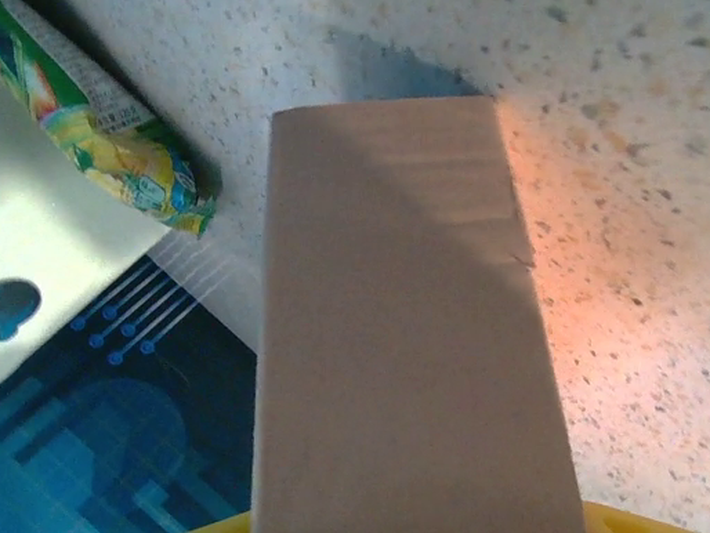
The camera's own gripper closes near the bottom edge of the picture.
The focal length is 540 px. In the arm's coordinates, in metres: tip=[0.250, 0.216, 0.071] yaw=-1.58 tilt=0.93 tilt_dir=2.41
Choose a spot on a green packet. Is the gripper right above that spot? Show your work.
Green packet: at (125, 149)
Where the gripper would land: (629, 288)
Offset right in the picture ≈ -0.193 m
Offset up in the picture ≈ -0.061 m, ignoring height (the point only appears above the landing spot because of the viewpoint)
Picture right, in the arm's axes = (cos(yaw), sin(yaw)) = (cos(-1.58), sin(-1.58)) = (-0.009, -1.000)
Picture up, in the arm's axes = (-sin(yaw), cos(yaw)) = (1.000, -0.009)
Move = offset right × picture right + offset up × picture up = -0.193 × (-0.009, -1.000) + (-0.061) × (1.000, -0.009) = (-0.059, 0.194) m
Target = tip + move = (0.250, 0.216) + (-0.059, 0.194) = (0.191, 0.410) m
Length of the move = √((-0.059)² + 0.194²) = 0.203 m
Lined up (within 0.02 m)? 0.203 ≥ 0.02, so no
